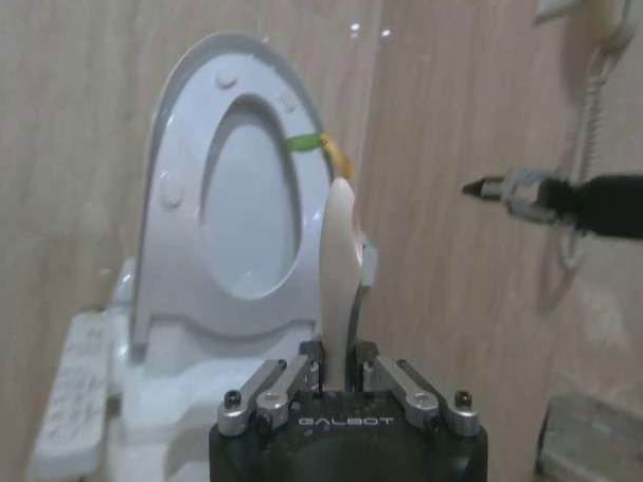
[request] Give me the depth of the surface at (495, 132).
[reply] About 79.4 cm.
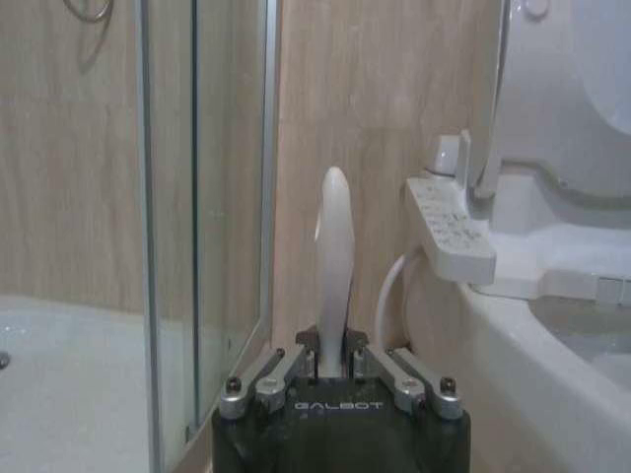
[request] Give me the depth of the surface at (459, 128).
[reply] About 80.7 cm.
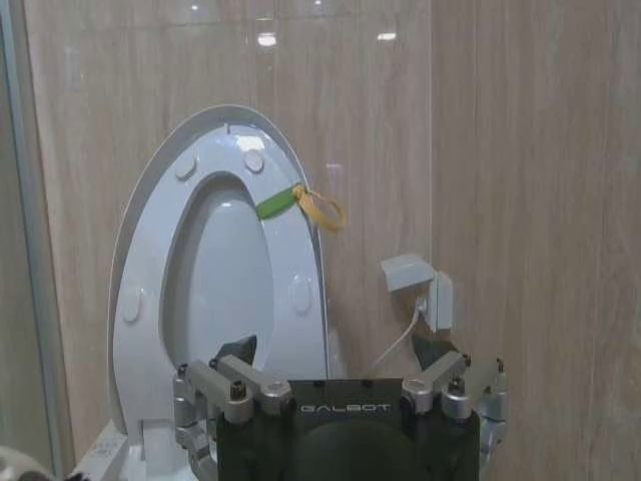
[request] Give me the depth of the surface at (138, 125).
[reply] About 91.3 cm.
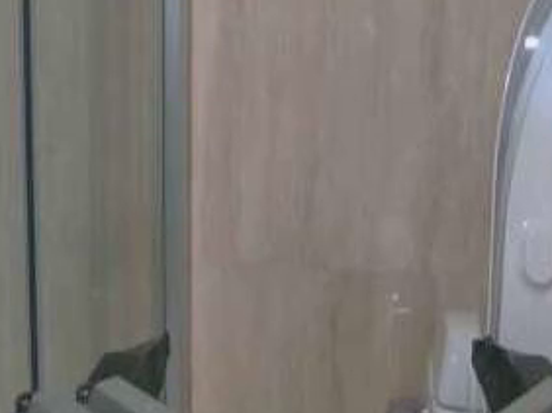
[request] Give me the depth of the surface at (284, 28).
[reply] About 97.2 cm.
